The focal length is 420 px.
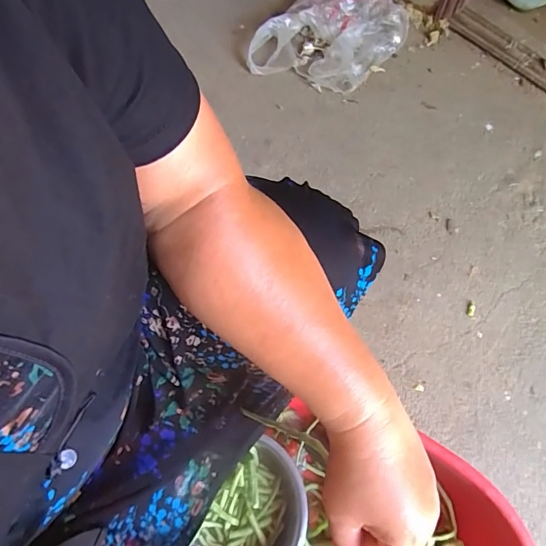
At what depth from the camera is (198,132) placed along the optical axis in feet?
0.835

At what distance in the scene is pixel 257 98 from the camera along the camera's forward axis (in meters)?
0.958

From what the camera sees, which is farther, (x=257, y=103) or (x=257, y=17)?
(x=257, y=17)

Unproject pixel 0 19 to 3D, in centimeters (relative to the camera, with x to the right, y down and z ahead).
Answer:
(-9.7, -9.0, 15.2)

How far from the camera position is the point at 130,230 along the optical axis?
9.09 inches

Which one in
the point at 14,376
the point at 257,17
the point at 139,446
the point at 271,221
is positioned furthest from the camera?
the point at 257,17

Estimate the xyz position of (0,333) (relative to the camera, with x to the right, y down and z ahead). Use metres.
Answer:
(-0.118, 0.026, 0.198)

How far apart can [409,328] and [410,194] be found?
288 mm

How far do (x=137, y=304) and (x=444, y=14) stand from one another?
1.083 meters

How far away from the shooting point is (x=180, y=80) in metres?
0.241

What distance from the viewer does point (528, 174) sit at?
870 millimetres

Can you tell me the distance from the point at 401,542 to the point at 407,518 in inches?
0.59

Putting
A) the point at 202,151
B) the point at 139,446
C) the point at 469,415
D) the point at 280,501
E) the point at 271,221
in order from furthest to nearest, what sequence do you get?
the point at 469,415, the point at 280,501, the point at 139,446, the point at 271,221, the point at 202,151

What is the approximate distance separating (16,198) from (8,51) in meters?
0.057

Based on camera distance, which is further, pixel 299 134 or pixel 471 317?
pixel 299 134

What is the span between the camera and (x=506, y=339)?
30.25 inches

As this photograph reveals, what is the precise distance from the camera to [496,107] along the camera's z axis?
36.94 inches

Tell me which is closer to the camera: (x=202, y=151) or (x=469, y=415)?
(x=202, y=151)

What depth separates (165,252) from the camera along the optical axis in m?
0.285

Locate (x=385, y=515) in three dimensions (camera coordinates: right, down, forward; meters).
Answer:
(0.071, 0.149, 0.271)

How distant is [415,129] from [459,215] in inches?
9.04

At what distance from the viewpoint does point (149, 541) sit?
1.747 ft

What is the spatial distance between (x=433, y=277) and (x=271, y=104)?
527 mm
